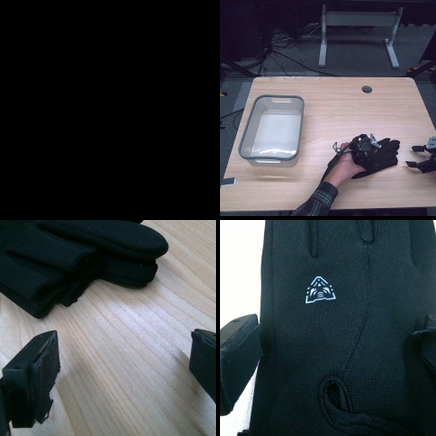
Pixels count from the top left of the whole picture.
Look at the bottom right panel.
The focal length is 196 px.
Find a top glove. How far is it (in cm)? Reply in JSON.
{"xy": [347, 310], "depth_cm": 10.0}
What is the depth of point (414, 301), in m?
0.107
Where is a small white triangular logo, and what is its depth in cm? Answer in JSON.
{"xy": [320, 290], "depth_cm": 10.4}
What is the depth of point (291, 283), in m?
0.107
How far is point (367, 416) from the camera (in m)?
0.086
